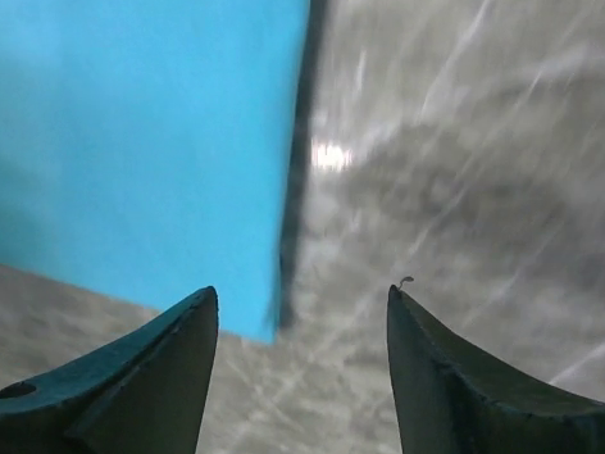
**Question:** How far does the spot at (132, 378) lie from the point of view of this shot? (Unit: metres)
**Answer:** 0.085

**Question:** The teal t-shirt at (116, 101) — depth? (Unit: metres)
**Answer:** 0.201

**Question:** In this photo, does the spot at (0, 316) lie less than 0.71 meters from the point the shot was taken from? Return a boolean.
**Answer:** True

